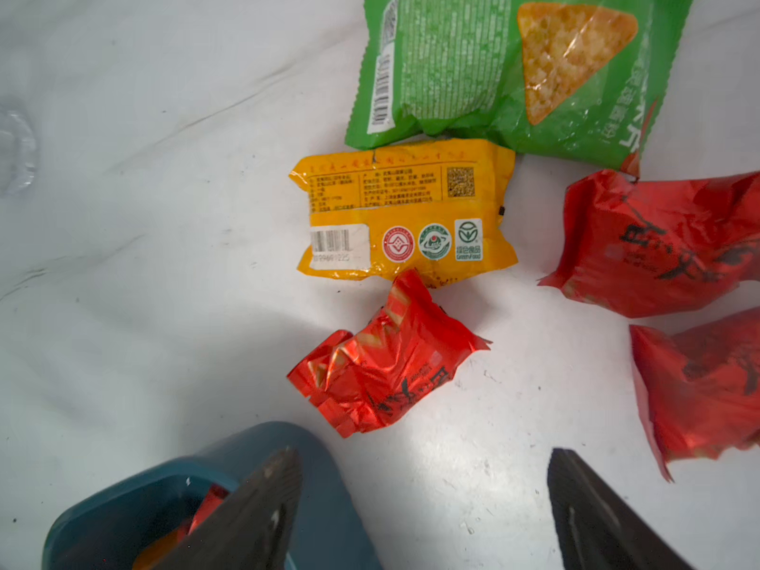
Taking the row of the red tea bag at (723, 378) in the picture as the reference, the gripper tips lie below it.
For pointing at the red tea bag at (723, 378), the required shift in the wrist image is up.
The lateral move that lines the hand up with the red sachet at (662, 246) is 7.9 cm to the right.
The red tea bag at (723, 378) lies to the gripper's right.
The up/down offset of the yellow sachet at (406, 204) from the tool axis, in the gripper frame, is 5.4 cm up.
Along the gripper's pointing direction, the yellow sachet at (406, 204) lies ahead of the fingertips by 8.1 cm.
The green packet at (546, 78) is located 13.8 cm from the end effector's fingertips.
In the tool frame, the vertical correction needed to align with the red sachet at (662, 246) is 5.0 cm up.
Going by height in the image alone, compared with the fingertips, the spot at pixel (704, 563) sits lower.
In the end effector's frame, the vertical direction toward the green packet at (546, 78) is up.
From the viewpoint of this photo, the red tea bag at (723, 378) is 10.5 cm away.
